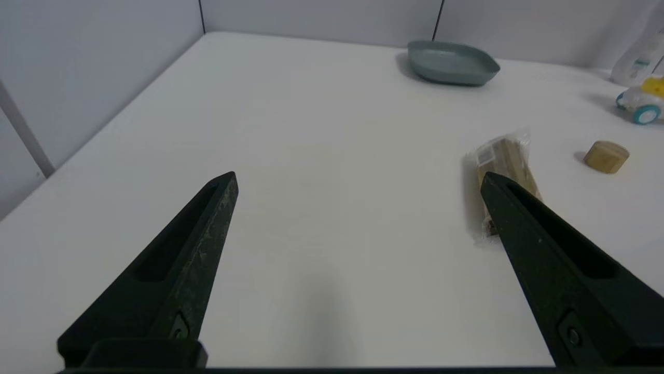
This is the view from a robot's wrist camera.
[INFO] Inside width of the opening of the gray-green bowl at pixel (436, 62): 5 inches
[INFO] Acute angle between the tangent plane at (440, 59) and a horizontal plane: 6°
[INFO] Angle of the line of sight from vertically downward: 50°
